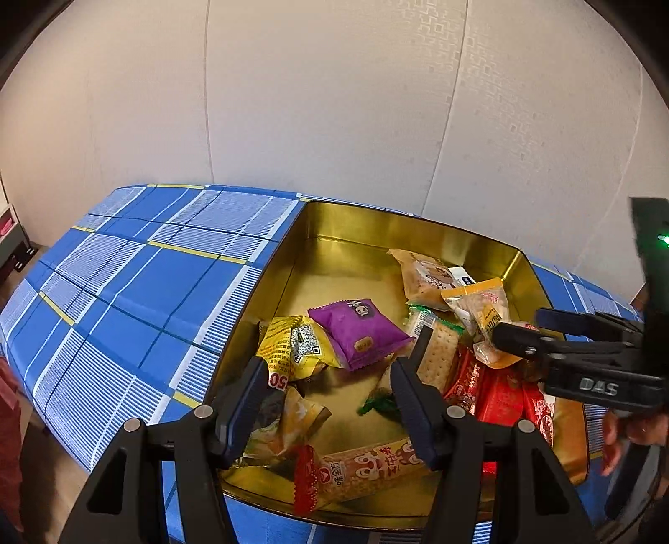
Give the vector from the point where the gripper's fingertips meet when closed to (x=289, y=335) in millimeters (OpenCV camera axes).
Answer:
(-23, -9, 22)

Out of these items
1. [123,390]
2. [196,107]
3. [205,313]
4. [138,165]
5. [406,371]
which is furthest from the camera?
[138,165]

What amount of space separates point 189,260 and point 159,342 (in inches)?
4.44

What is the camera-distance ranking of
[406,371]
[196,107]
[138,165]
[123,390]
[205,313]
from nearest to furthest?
[406,371]
[123,390]
[205,313]
[196,107]
[138,165]

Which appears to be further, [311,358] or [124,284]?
[124,284]

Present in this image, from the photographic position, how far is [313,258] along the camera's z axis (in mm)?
281

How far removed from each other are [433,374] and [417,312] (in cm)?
5.8

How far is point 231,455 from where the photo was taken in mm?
62

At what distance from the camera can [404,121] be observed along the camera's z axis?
0.975 ft

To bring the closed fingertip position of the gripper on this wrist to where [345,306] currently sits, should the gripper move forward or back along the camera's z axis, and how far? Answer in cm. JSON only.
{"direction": "forward", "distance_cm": 5.9}

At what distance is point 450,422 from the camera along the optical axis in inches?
2.60

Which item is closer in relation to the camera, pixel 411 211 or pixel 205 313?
pixel 205 313

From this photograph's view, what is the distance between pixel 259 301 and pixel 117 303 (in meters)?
0.183

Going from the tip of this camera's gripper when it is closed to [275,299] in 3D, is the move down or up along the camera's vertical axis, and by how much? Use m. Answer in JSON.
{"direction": "up", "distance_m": 0.028}

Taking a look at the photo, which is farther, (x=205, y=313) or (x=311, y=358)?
(x=205, y=313)

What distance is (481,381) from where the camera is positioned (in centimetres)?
17.2

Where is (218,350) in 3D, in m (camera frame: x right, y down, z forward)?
(-0.090, 0.048, 0.192)

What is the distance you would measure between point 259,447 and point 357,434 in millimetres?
74

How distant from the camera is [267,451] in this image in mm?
112

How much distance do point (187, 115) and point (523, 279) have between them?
0.580 metres

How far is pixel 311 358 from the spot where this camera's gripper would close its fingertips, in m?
0.027

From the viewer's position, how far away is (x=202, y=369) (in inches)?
7.03

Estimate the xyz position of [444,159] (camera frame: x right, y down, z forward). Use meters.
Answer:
(0.175, -0.200, 0.322)

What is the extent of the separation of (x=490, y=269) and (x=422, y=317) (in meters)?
0.156

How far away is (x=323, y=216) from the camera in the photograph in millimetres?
283

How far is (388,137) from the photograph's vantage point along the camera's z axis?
0.322 metres

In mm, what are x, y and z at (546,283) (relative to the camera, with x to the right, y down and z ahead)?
(342, -14, 296)
